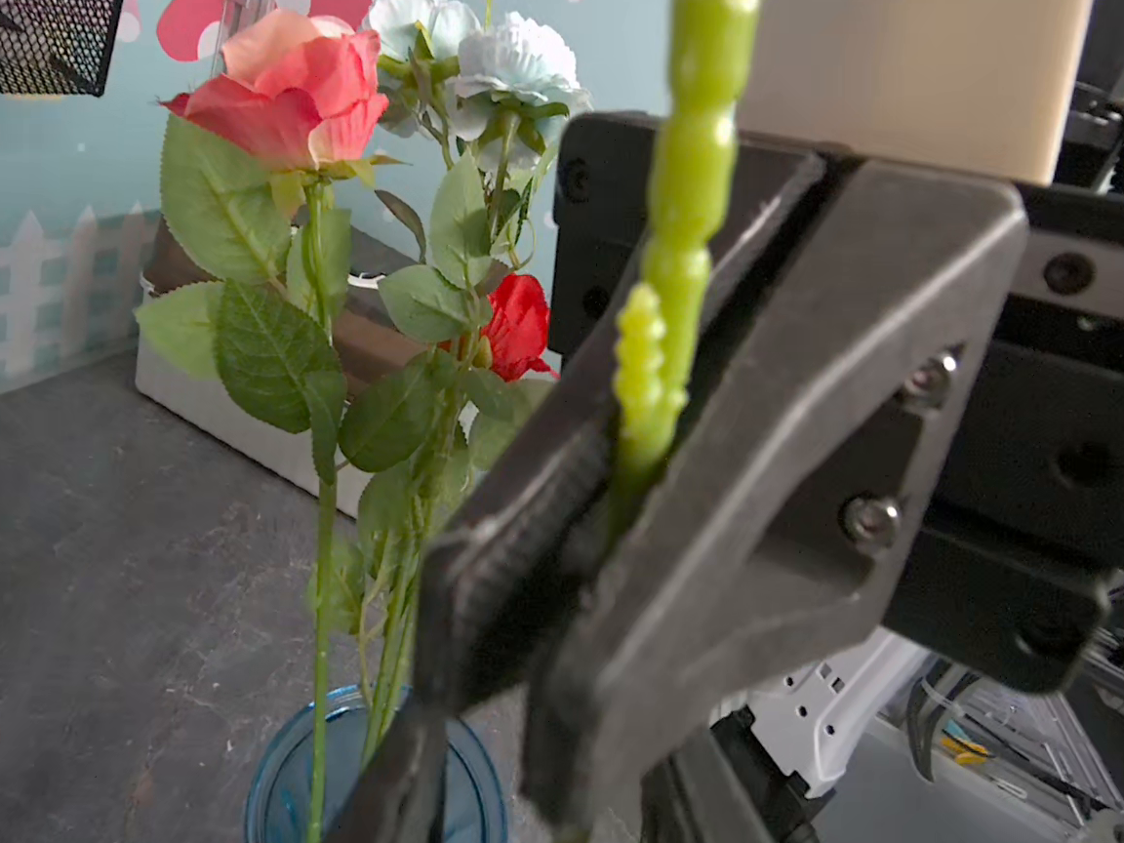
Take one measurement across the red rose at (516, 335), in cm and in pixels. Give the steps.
Actual span ≈ 4.9 cm
Edge pixels: (515, 274), (517, 379)
Span in pixels = √((517 − 515)² + (379 − 274)²) = 105 px
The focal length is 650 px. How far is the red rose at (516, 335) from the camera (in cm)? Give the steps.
Depth = focal length × actual span / span in pixels = 650 × 4.9 / 105 = 30.3 cm
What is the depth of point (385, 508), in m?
0.301
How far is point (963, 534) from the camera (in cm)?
10.1
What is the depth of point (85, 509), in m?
0.570
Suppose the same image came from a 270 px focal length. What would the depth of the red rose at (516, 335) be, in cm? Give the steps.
Depth = focal length × actual span / span in pixels = 270 × 4.9 / 105 = 12.6 cm
